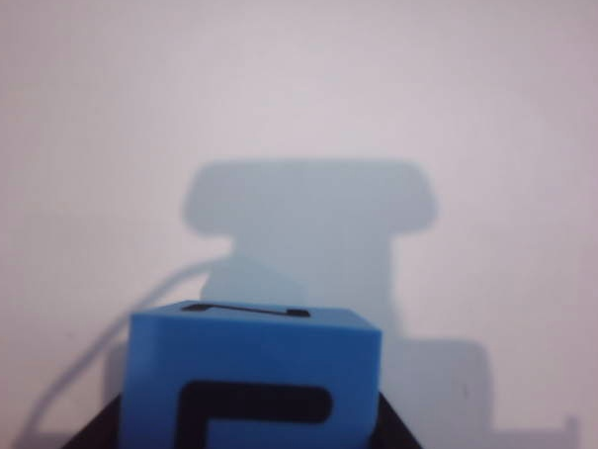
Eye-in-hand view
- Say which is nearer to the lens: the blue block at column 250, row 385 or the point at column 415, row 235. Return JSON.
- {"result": "blue block at column 250, row 385"}
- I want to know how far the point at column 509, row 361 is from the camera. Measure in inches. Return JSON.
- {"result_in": 5.8}
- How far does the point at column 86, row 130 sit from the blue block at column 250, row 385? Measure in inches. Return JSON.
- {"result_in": 4.3}
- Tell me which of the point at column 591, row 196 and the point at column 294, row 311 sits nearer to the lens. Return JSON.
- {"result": "point at column 294, row 311"}
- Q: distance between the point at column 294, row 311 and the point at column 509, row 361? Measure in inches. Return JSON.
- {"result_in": 2.9}
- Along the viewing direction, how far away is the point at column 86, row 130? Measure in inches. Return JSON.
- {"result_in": 6.0}
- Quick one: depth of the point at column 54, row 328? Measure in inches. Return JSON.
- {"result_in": 5.7}
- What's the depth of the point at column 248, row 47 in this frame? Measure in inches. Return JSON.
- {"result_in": 6.1}
